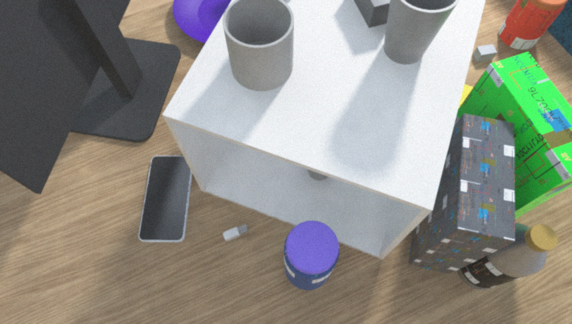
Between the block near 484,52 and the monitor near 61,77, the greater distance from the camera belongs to the block.
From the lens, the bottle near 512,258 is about 0.499 m away.
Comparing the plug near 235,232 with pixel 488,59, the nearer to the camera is the plug near 235,232.
